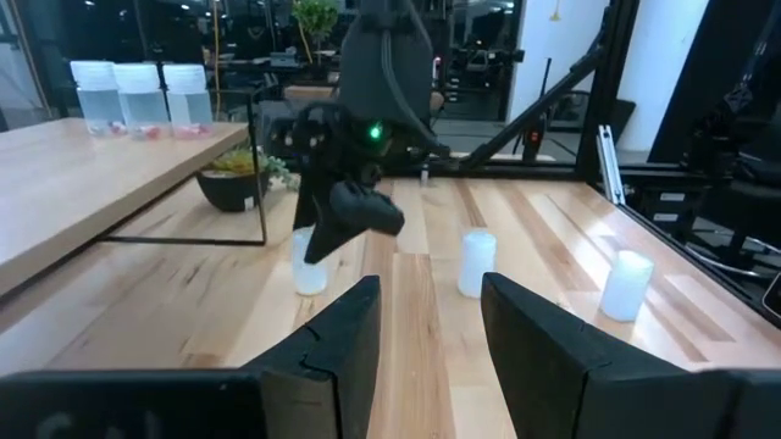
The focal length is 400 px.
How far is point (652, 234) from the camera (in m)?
0.558
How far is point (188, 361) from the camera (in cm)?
31.2
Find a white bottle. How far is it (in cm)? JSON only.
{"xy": [142, 98], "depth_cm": 35.6}
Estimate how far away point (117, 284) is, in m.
0.403
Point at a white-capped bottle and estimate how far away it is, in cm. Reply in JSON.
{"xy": [188, 99], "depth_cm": 36.4}
